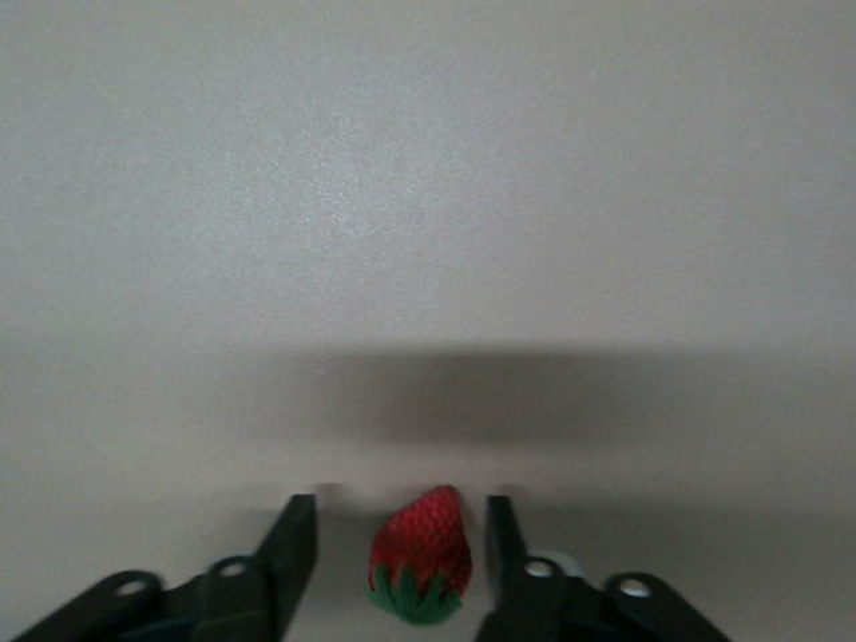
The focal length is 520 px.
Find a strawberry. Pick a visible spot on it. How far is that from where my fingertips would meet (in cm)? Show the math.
Where the fingertips would meet: pixel (399, 522), depth ≈ 16.4 cm
Strawberry: pixel (419, 559), depth ≈ 14.7 cm
Ahead = object depth - fingertip depth = 14.7 - 16.4 = -1.7 cm
Right of the fingertips ≈ 0.7 cm
Down from the fingertips ≈ 0.4 cm
Straight-line distance = sqrt(ahead^2 + right^2 + down^2) = sqrt((-1.7)^2 + 0.7^2 + 0.4^2) = 1.9 cm
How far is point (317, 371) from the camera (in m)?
0.166
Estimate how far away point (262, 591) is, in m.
0.108
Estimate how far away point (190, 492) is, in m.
0.169
